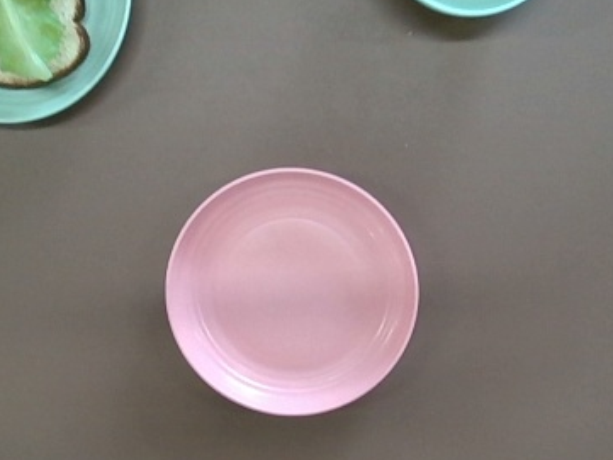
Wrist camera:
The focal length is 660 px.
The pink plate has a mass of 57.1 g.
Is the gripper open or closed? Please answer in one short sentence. The gripper is not visible in the photo, so its state cannot be determined.
Please tell me the depth of point (461,104) as seen from the camera. 519 mm
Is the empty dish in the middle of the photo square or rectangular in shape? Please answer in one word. Round.
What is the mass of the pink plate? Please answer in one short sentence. The mass of the pink plate is 57.1 g.
how far is it the pink plate at (292,291) to point (372,277) 65 mm
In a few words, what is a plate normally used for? Holding and serving food.
Is point (372,277) in excess of 400 mm from the lens? True or false? true
What distance is the pink plate at (292,291) from the camera at? 534 mm
